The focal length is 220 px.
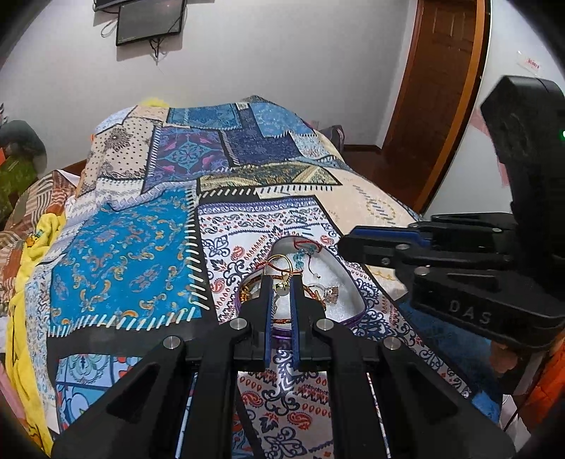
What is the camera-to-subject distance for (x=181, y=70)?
950 mm

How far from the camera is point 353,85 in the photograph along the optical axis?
4.869ft

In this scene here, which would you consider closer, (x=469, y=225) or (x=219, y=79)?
(x=469, y=225)

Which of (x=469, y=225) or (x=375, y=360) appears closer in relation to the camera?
(x=375, y=360)

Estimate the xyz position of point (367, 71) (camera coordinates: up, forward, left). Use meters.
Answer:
(1.349, 1.411, -0.726)

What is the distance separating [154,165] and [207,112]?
0.375 meters

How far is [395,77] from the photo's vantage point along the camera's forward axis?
5.016 feet

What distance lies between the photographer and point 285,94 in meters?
1.363

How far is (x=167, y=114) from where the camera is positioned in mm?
583

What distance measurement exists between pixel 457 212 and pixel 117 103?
2083 millimetres

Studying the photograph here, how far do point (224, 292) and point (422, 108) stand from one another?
2.066 metres

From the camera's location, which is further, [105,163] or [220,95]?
[220,95]

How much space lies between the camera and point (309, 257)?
0.674ft

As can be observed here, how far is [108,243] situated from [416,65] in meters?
2.316

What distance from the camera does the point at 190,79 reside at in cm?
102.3

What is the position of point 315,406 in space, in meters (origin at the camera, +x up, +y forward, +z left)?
(-0.130, 0.116, -0.023)

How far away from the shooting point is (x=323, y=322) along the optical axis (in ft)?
0.264

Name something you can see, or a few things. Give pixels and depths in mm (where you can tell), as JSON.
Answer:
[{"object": "heart-shaped jewelry tray", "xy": [348, 279], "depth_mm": 176}, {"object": "small round pendant", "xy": [283, 290], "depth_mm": 170}, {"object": "clear-stoned ring", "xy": [332, 294]}, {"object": "patchwork bedspread", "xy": [141, 247], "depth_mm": 216}]
